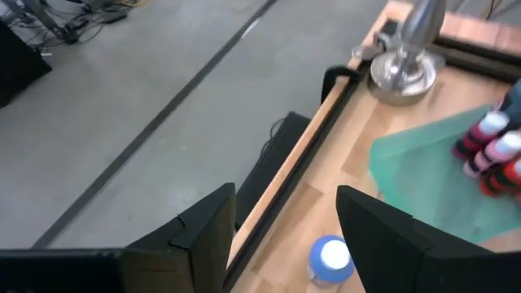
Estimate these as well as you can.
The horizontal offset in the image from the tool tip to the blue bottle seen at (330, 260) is 58mm to the right.
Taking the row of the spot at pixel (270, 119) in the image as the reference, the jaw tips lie below it.
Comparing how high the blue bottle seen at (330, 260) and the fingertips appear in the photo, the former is lower.
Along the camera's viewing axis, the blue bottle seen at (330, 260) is 263mm out.
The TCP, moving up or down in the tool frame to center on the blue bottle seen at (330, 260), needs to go 139mm down.
